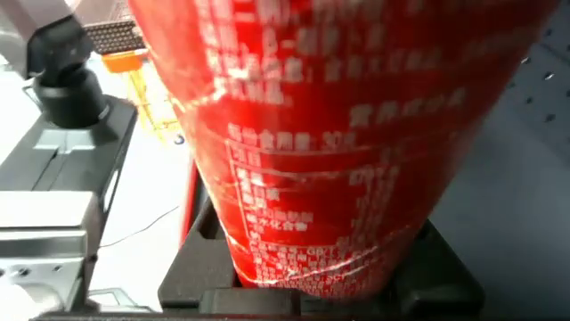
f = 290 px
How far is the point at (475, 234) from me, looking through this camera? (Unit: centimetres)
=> 21.7
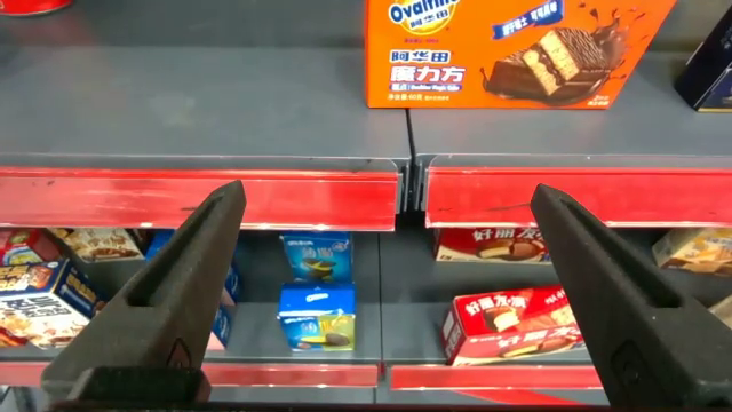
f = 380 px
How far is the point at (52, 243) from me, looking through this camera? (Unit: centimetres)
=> 59.4
